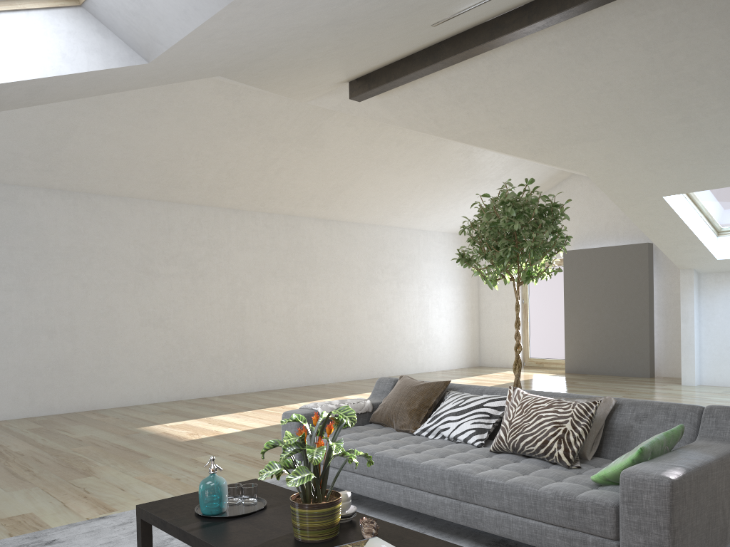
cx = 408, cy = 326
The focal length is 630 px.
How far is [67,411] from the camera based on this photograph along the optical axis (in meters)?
7.87

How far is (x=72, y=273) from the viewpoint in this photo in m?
7.91

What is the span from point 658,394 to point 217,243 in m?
6.53

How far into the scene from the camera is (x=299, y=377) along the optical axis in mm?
10283

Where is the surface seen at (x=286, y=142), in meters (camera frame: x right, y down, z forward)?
(-1.58, -2.38, 8.20)

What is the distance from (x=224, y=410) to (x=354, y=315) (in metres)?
3.73

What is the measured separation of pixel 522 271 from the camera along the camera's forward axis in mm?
4095

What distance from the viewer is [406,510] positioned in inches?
145

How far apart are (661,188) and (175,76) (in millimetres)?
5636

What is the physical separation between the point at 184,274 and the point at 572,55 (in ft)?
19.4

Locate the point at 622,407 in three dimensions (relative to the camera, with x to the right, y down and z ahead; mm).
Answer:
(1097, 416, 3243)

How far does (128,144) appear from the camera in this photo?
7.35 meters

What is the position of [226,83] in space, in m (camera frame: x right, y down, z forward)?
(-1.97, -2.62, 6.84)

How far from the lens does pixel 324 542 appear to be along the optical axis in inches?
90.1

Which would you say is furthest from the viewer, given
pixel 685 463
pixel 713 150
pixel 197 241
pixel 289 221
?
pixel 289 221

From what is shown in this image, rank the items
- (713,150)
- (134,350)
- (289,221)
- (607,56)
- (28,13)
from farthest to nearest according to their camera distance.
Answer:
1. (289,221)
2. (134,350)
3. (713,150)
4. (607,56)
5. (28,13)

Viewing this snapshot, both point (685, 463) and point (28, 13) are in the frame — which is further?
point (28, 13)

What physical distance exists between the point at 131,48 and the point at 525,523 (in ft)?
9.91

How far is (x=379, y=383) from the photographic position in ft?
15.0

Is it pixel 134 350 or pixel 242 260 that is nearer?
pixel 134 350

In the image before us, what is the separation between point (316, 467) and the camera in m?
2.30

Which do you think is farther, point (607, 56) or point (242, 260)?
point (242, 260)

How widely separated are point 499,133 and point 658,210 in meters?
2.34
